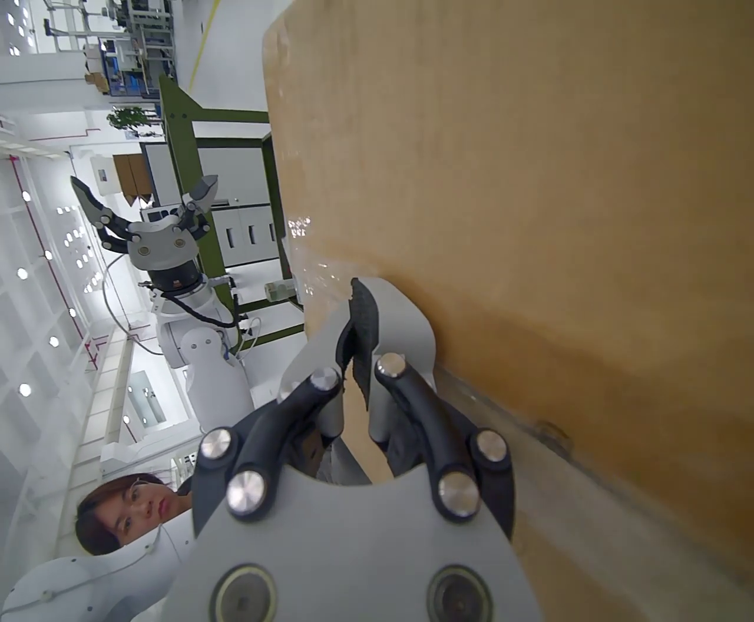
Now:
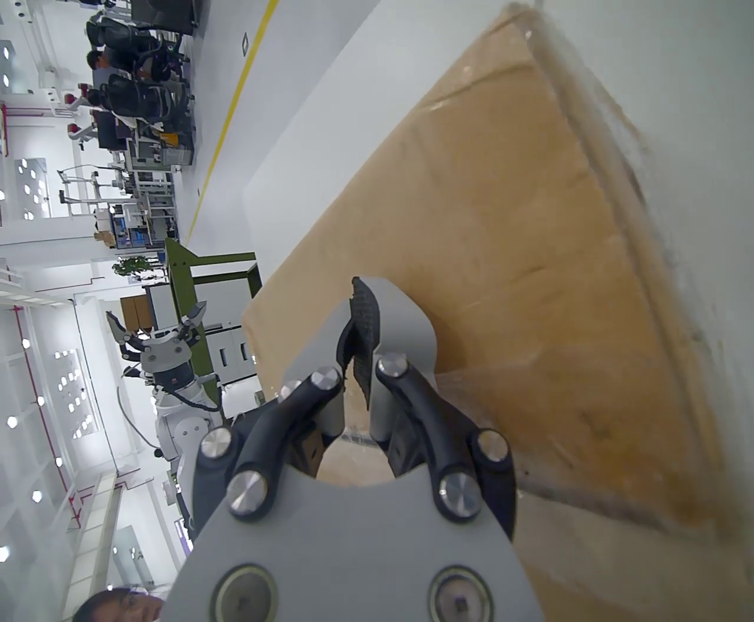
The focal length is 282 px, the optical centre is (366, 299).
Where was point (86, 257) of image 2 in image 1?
[78, 103]
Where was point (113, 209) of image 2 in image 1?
[104, 46]
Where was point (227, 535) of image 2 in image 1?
on the gripper
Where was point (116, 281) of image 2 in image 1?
[113, 134]
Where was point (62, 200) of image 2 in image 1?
[48, 32]
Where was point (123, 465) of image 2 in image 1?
[135, 320]
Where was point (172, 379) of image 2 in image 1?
[175, 281]
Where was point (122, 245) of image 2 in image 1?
[115, 91]
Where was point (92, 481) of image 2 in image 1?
[106, 331]
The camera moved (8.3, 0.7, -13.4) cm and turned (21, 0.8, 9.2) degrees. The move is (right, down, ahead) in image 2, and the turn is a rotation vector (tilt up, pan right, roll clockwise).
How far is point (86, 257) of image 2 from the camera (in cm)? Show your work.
In image 1: (78, 103)
Lens distortion: too large to triangulate
Estimated depth ≈ 453.1 cm
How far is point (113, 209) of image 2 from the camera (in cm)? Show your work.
In image 1: (104, 46)
Lens distortion: too large to triangulate
Estimated depth ≈ 460.7 cm
